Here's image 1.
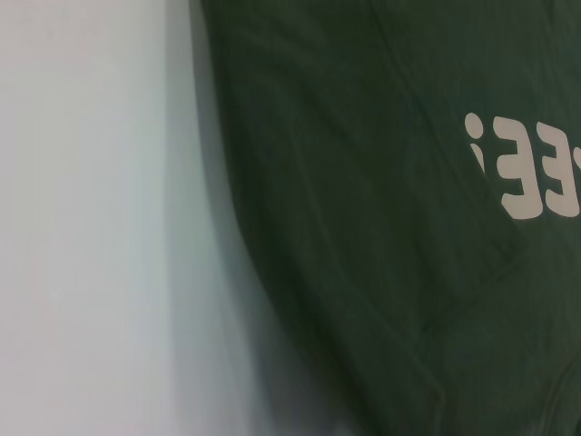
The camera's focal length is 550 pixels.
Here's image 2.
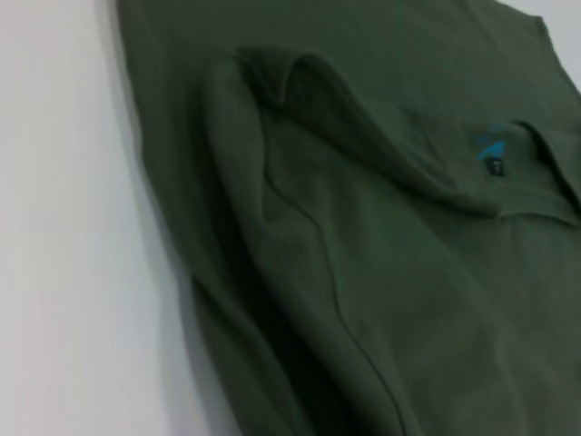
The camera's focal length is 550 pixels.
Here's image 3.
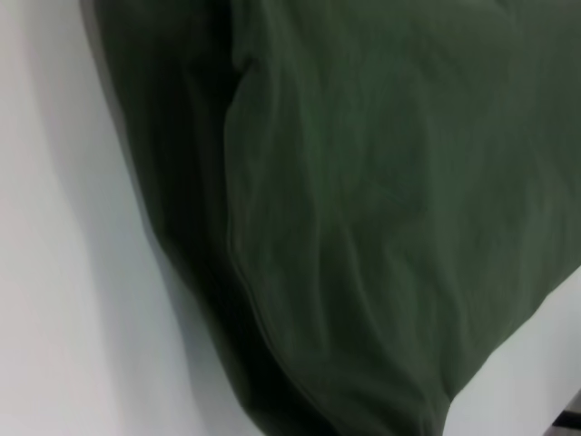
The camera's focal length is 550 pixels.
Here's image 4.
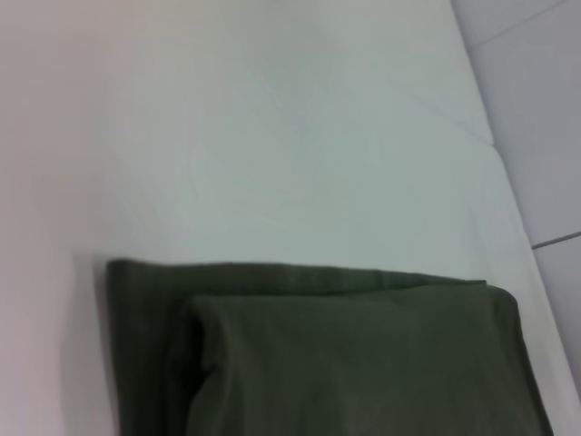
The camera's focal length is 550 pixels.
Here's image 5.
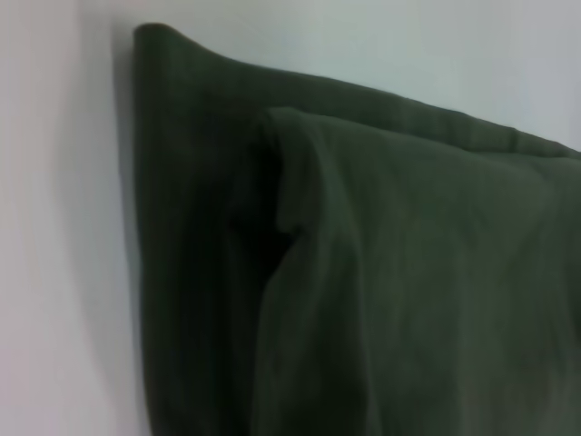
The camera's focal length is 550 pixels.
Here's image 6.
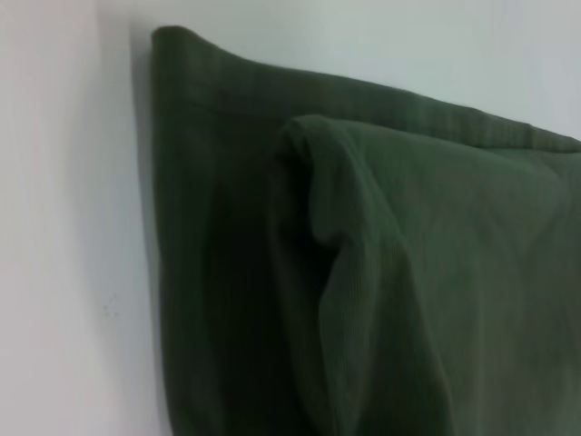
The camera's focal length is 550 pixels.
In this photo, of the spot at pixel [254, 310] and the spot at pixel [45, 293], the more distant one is the spot at pixel [254, 310].
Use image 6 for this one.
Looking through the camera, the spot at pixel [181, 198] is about 15.7 centimeters away.
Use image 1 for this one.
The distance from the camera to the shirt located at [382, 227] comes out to 22.4 centimeters.
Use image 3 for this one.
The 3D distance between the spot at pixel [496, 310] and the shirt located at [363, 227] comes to 12.6 centimeters.
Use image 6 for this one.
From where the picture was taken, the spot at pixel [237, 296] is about 16.9 centimeters away.
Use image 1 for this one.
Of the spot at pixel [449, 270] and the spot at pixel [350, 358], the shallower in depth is the spot at pixel [350, 358].
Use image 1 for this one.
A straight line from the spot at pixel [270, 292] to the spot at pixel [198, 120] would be 6.4 centimeters long.
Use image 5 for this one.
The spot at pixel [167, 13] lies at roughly 16.5 centimeters from the camera.
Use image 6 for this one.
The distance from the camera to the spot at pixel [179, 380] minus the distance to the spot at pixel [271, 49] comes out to -3.9 centimeters.
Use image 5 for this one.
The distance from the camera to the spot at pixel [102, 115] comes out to 14.7 centimeters.
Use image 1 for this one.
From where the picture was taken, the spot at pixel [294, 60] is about 21.3 centimeters away.
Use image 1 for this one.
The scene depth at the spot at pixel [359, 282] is 20.8 centimeters.
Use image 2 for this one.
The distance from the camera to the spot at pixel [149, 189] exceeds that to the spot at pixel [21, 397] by 6.1 centimeters.
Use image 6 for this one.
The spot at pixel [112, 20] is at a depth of 15.1 centimeters.
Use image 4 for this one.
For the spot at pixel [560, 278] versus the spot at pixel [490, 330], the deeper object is the spot at pixel [560, 278].
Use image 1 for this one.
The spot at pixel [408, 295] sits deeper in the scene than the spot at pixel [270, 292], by 3.2 centimeters.
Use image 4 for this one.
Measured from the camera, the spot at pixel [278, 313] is 31.1 centimeters away.
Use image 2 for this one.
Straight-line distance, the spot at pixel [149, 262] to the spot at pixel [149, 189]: 3.3 centimeters.
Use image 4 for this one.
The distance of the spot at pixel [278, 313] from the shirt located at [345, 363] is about 7.2 centimeters.
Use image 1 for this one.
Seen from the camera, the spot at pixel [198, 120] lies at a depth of 19.1 centimeters.
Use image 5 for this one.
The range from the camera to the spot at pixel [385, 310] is 19.7 centimeters.
